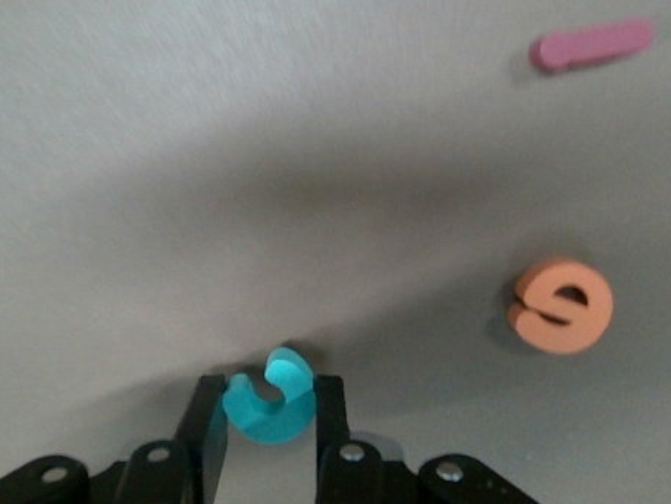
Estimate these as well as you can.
1. Guess how far the orange letter at (555,324) is from the lens.
15.4 cm.
2. How broad is the orange letter at (555,324)?
2.6 cm.
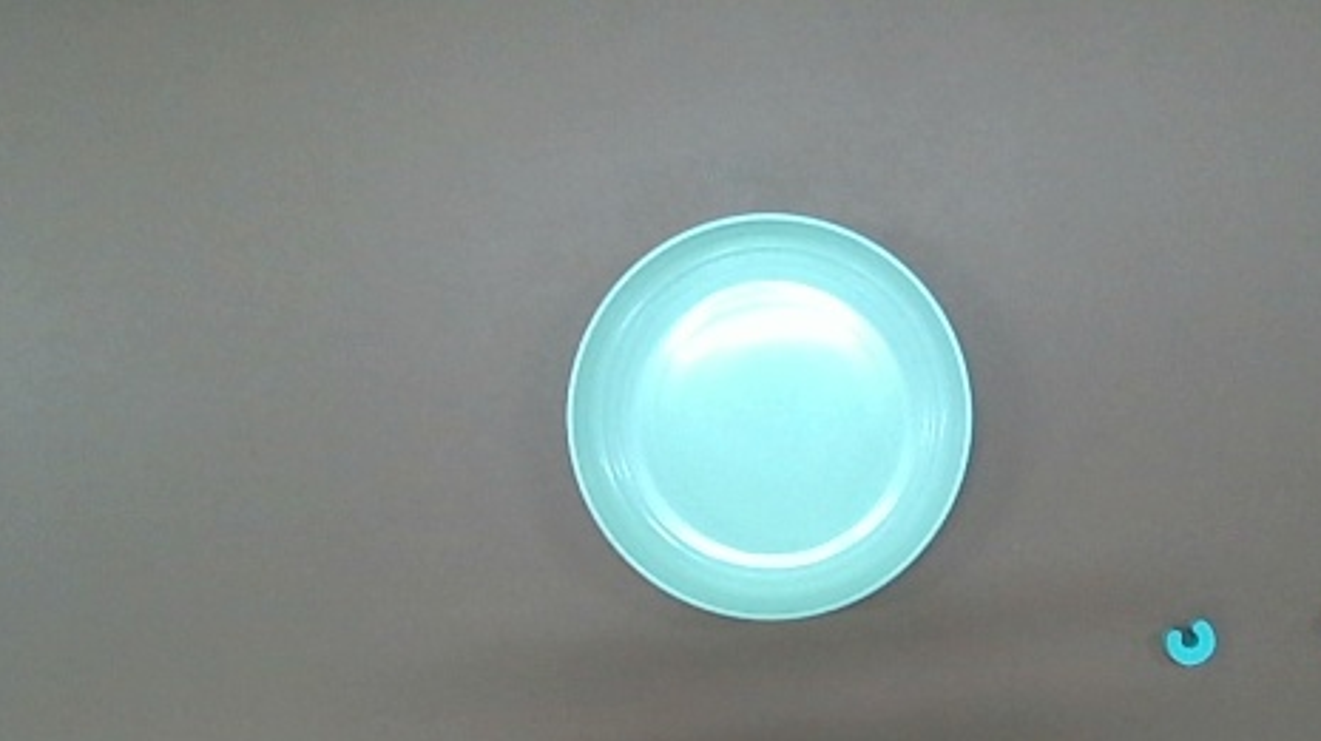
3. Guess how far the green plate at (771,381) is from the lens.
55.0 cm.
4. How broad is the green plate at (771,381)?
19.5 cm.
